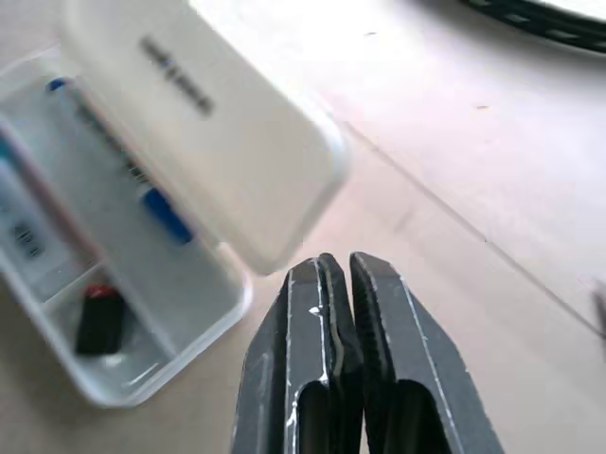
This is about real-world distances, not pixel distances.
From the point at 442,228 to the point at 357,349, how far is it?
15.6 centimetres

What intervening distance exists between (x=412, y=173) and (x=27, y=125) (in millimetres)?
229

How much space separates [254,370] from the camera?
6.0 cm

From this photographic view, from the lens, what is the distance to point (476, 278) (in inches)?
7.70

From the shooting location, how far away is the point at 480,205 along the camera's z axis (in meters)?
0.21

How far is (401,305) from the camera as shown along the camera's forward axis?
0.07 metres

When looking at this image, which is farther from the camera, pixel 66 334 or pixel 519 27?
pixel 519 27

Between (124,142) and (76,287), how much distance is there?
8.4 centimetres

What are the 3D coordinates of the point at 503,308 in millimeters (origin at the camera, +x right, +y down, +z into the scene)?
(105, 41, 190)

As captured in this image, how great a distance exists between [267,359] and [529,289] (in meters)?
0.18

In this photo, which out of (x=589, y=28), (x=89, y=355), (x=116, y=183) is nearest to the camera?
(x=89, y=355)

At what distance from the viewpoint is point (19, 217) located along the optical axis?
0.20m

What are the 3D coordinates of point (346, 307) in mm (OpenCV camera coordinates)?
(10, 16, 75)

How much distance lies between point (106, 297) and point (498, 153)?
9.01 inches

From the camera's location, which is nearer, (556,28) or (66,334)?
(66,334)

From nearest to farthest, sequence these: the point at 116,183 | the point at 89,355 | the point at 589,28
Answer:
the point at 89,355
the point at 116,183
the point at 589,28

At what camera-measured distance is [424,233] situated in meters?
0.20

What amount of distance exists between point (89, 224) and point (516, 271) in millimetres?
227

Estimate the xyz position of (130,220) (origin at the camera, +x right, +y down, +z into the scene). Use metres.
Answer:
(-0.090, -0.004, 0.200)

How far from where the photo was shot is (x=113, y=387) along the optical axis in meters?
0.17

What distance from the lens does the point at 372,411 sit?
0.06 meters

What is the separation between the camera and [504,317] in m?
0.19

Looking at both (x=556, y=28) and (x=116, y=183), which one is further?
(x=556, y=28)
